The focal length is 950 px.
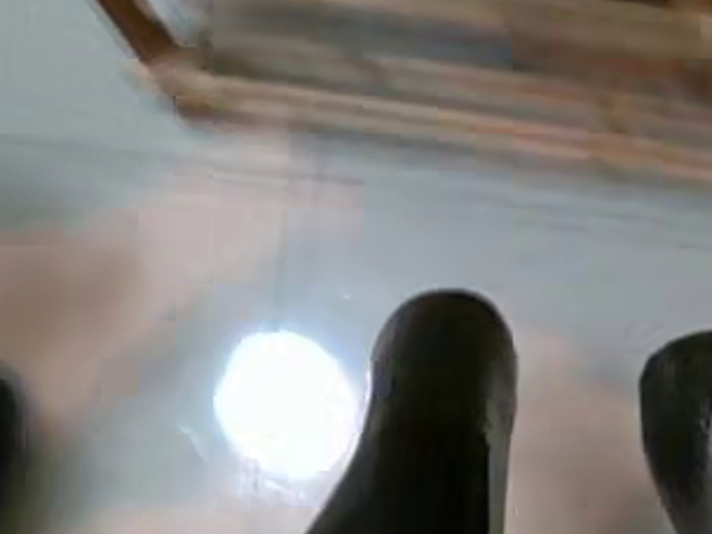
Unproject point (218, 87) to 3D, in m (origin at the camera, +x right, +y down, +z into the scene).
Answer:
(-0.092, -0.124, 0.692)

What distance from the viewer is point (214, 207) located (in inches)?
27.72

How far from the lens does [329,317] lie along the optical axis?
2.256ft

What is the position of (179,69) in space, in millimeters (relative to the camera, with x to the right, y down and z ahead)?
(-117, -134, 679)

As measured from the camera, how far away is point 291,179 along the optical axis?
69.7 centimetres

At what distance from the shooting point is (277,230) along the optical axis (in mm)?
697

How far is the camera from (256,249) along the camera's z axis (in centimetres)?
69.9

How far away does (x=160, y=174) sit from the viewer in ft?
2.328

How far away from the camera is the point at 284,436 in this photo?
69.2 cm

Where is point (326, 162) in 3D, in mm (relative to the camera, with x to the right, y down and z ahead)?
(-19, -74, 693)

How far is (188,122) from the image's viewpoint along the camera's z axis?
70.8cm

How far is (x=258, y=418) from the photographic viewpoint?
27.42 inches
